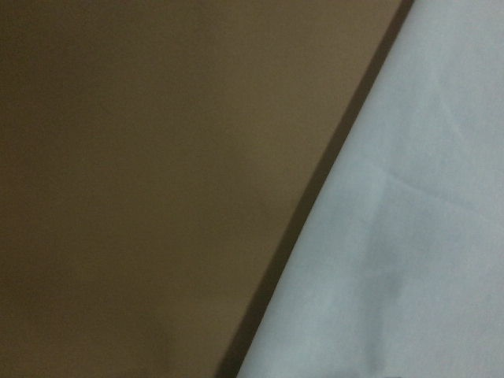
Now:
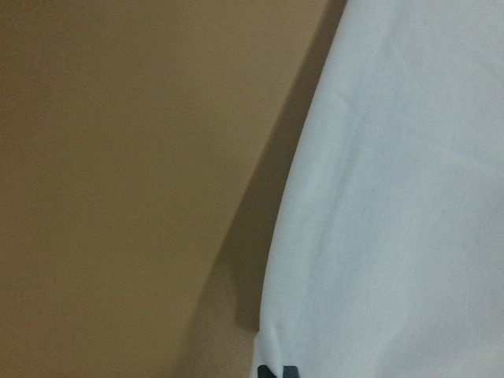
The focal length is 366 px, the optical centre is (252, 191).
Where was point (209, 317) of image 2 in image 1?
out of view
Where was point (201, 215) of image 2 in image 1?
[210, 314]
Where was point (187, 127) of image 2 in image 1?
[199, 212]
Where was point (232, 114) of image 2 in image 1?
[251, 198]
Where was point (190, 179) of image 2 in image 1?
[199, 273]
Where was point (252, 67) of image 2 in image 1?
[276, 145]
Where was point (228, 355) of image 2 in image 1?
out of view
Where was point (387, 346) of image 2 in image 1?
out of view
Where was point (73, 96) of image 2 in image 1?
[70, 175]
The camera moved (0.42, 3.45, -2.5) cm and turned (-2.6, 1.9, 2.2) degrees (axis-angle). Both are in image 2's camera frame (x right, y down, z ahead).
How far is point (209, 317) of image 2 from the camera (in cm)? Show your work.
Match in image 1: out of view, so can't triangulate
Estimated depth ~ 18.9 cm
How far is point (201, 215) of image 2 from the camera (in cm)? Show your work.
Match in image 1: (210, 314)
Lens distortion: small
Corrected for the turn = (210, 314) rotated by (2.6, -1.9, -2.2) degrees = (203, 298)
Shift in y = 298 - 215 = 83 px
Pixels from centre = 298 - 191 = 107 px
Depth = (focal length * move down - pixels from centre * move ahead) / shift = (366 * 3.45 - 107 * (-2.5)) / 83 = (1262.7 - (-267.5)) / 83 = 1530.2 / 83 = 18.4 cm
